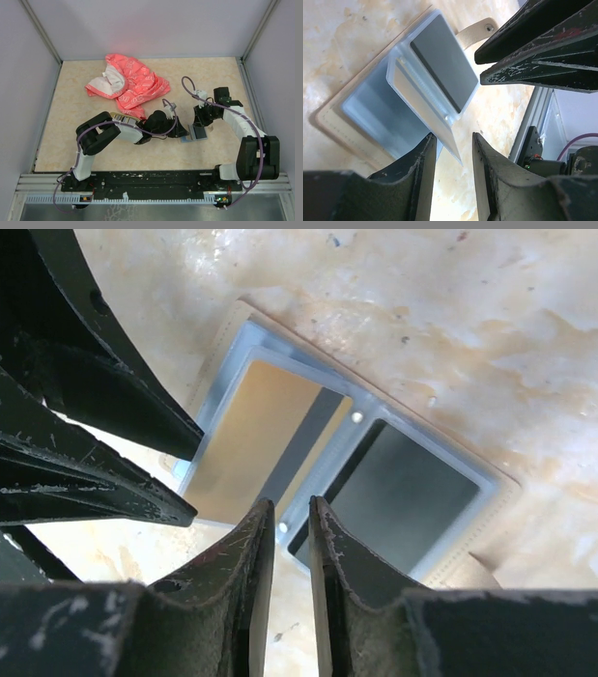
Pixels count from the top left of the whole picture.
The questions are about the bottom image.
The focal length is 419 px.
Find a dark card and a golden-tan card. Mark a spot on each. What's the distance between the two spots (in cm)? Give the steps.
Dark card: pixel (405, 494), depth ~ 20.2 cm
Golden-tan card: pixel (245, 441), depth ~ 21.3 cm
Gap across the image ~ 8.3 cm
Depth gap = 21.3 - 20.2 = 1.1 cm
Distance = sqrt(gap across the image**2 + depth gap**2) = sqrt(8.3**2 + 1.1**2) = 8.4 cm
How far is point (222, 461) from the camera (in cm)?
21.9
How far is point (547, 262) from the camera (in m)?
0.16
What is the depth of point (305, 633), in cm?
24.2
